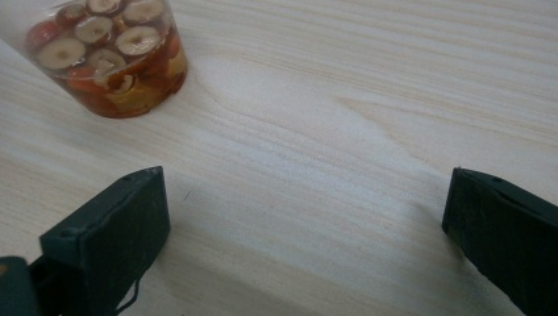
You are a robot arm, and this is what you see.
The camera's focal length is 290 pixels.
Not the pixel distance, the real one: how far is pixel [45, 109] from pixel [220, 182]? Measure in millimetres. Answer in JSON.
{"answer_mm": 85}
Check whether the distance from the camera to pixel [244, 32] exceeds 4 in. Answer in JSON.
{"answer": true}
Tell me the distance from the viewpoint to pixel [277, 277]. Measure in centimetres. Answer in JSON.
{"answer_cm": 9.0}
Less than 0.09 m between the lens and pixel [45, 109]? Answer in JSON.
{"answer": false}
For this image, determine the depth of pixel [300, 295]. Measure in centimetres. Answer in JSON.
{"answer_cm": 8.7}
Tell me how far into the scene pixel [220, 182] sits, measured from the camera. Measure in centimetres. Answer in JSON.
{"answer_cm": 10.5}
